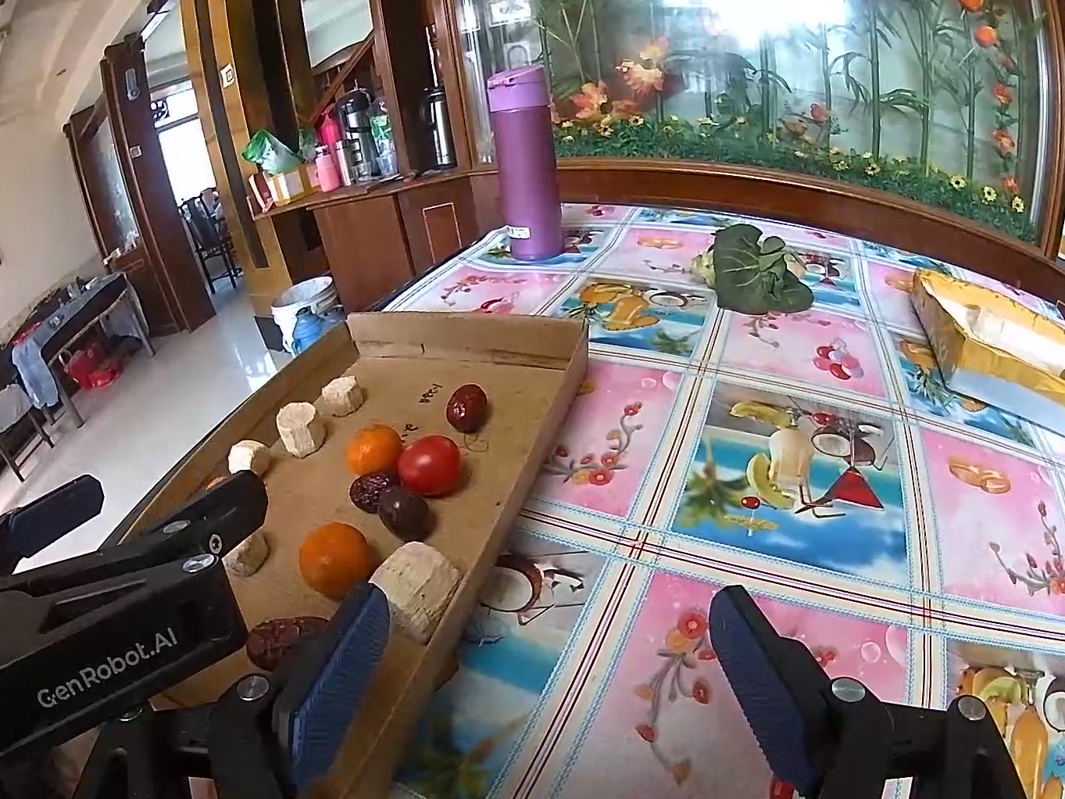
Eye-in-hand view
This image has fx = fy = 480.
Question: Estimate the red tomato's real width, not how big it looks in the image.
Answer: About 3.4 cm across.

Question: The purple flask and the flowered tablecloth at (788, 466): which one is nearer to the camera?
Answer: The closer one is the flowered tablecloth.

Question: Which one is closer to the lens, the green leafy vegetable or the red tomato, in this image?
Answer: Going with the red tomato.

